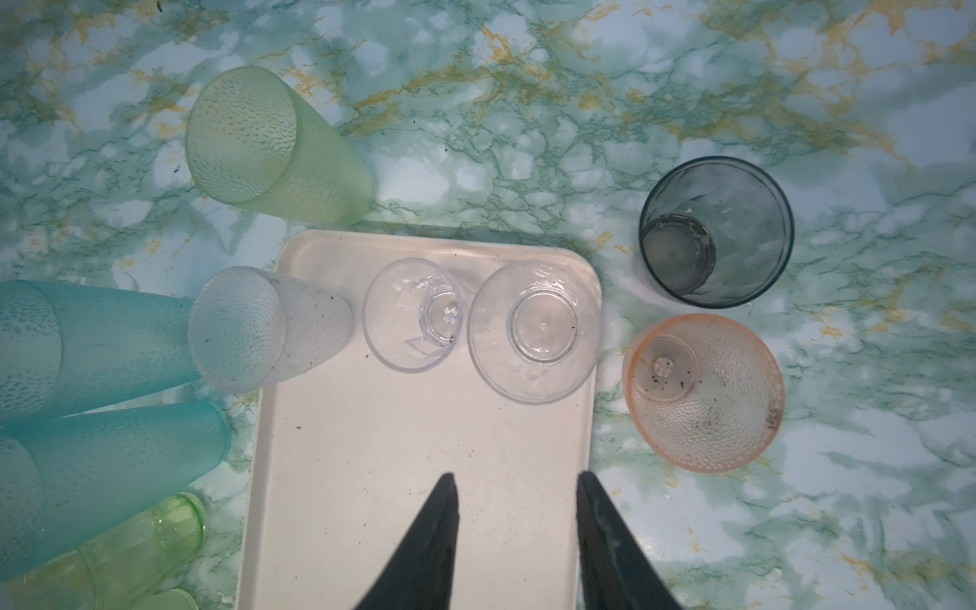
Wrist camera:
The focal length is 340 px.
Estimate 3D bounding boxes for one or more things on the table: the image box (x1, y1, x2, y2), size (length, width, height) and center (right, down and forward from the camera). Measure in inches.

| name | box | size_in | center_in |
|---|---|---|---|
| light green cup | [186, 66, 376, 226] | [2.9, 2.9, 3.8] | [-5.2, -3.6, 10.1] |

